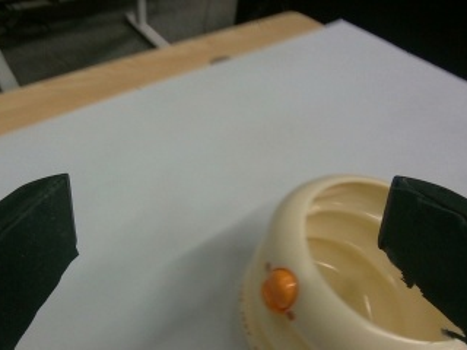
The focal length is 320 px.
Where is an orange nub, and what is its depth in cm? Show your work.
Position in the image: (279, 288)
Endpoints: (269, 279), (292, 302)
Size in pixels = √((292 − 269)² + (302 − 279)²) = 33 px
Physical size ≈ 1.3 cm
Depth = focal length × physical size ÷ size in pixels = 320 × 1.3 ÷ 33 = 12.6 cm
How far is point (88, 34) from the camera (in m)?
1.72
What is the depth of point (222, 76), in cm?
40.0
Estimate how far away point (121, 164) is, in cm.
29.1
